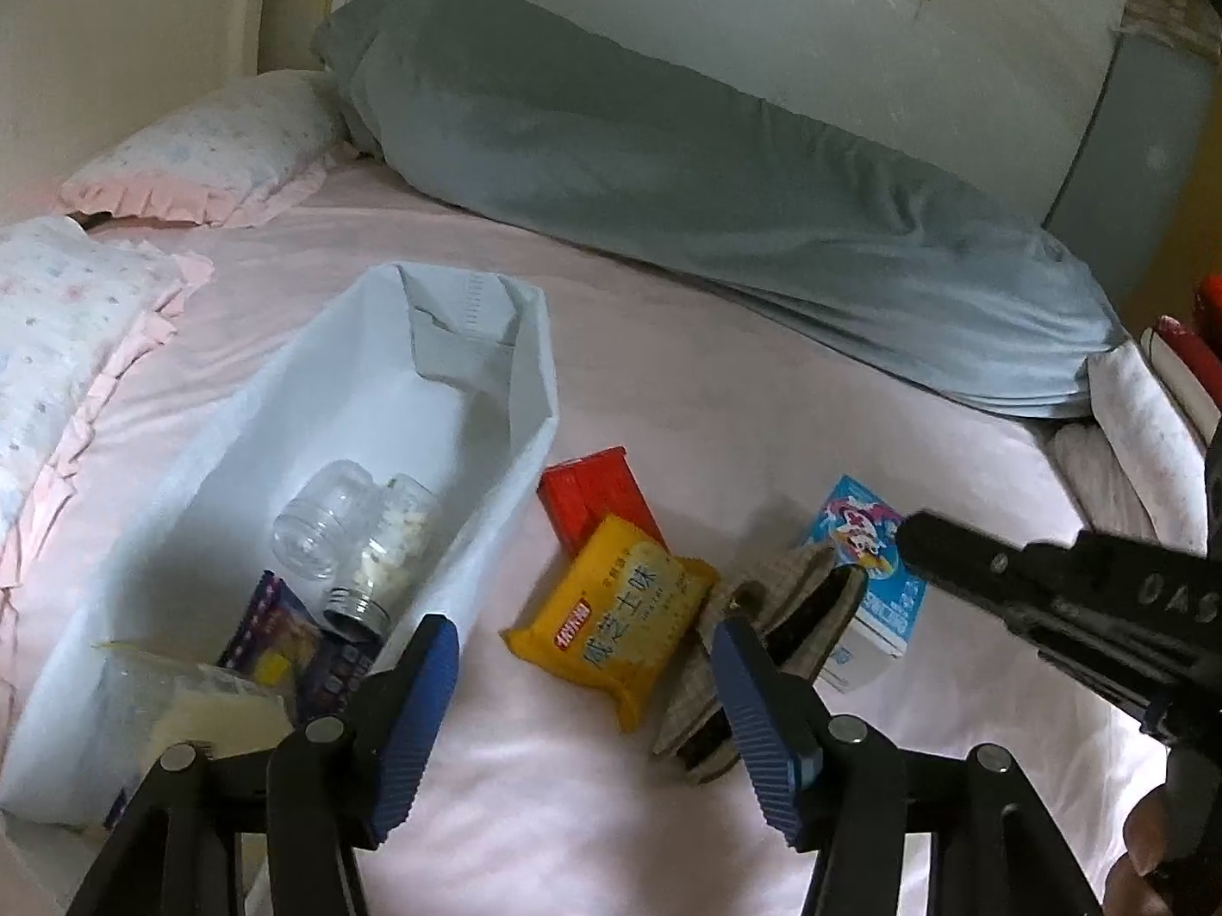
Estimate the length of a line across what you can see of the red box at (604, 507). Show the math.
Real size ≈ 5.8 cm
Opposite edges: (553, 530), (641, 492)
Size in the image = sqrt((641 - 553)^2 + (530 - 492)^2) = 96 px
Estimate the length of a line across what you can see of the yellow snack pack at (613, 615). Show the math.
Real size ≈ 8.5 cm
Opposite edges: (568, 682), (663, 545)
Size in the image = sqrt((663 - 568)^2 + (682 - 545)^2) = 167 px
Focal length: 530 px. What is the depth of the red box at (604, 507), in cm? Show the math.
Depth = focal length * real size / size in the image = 530 * 5.8 / 96 = 32.0 cm
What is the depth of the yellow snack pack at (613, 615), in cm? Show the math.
Depth = focal length * real size / size in the image = 530 * 8.5 / 167 = 27.0 cm
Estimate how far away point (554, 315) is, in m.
0.45
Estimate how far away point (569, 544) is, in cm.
29.3
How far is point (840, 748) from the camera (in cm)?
6.6
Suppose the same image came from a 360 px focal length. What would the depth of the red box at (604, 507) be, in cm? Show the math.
Depth = focal length * real size / size in the image = 360 * 5.8 / 96 = 21.8 cm
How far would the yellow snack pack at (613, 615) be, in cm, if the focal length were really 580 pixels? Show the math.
Depth = focal length * real size / size in the image = 580 * 8.5 / 167 = 29.5 cm
